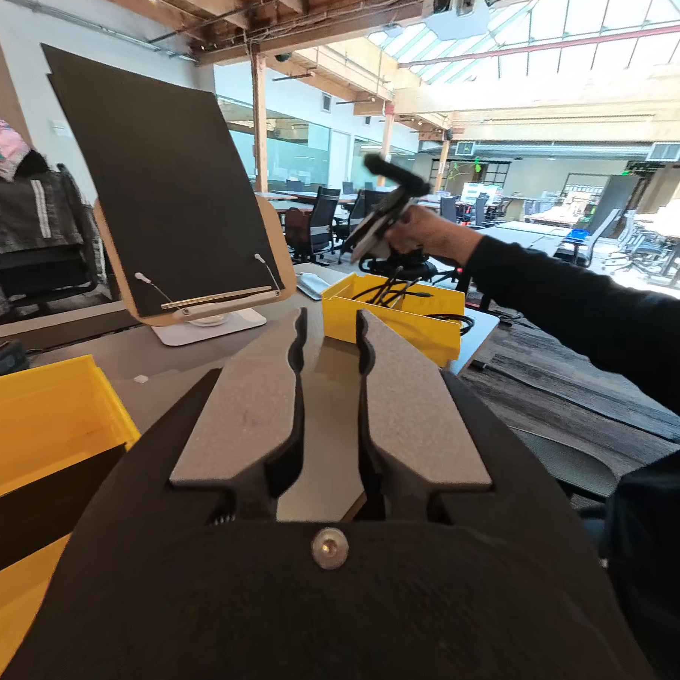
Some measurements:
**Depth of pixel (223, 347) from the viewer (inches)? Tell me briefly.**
The camera is 23.4in from pixel (223, 347).

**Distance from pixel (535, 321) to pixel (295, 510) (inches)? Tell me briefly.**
roughly 17.0in

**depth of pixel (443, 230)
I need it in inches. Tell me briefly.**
Looks like 20.3in.

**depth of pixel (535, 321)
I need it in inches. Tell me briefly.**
Roughly 18.5in from the viewpoint.

